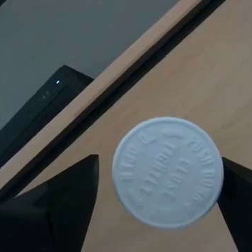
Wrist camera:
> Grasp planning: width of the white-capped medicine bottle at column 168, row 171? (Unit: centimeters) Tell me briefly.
Just about 4.0 centimetres.
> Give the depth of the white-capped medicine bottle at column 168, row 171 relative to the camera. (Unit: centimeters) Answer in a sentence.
That's 8.0 centimetres.
